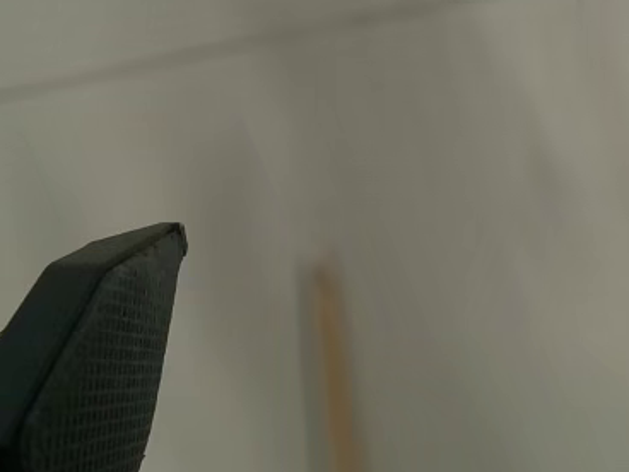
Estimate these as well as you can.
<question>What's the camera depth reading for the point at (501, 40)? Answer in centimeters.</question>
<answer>~20.6 cm</answer>
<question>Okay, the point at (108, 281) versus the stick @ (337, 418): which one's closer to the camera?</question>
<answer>the point at (108, 281)</answer>
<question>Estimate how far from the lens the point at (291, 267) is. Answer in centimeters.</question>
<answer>~18.7 cm</answer>
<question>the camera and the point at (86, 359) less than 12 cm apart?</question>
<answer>yes</answer>
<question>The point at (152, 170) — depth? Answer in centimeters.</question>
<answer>~19.4 cm</answer>
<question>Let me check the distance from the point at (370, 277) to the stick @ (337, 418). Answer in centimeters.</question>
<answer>~3.8 cm</answer>
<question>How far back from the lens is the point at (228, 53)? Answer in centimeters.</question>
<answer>~20.4 cm</answer>
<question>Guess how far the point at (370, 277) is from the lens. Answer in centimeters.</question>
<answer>~18.7 cm</answer>
